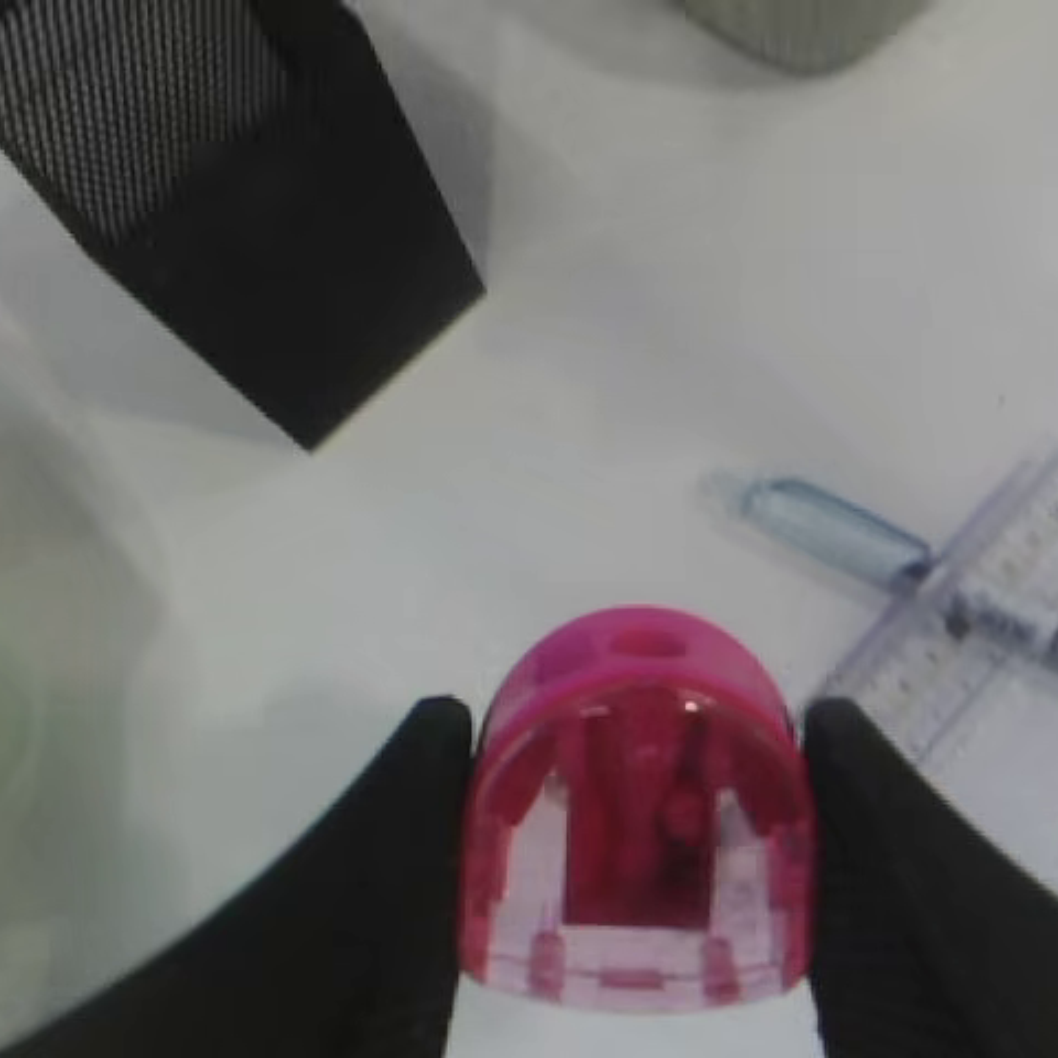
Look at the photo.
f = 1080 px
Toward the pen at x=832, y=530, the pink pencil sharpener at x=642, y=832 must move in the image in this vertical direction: up.
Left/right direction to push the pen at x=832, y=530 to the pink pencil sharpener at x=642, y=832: left.
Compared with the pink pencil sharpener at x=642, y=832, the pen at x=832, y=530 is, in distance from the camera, farther.
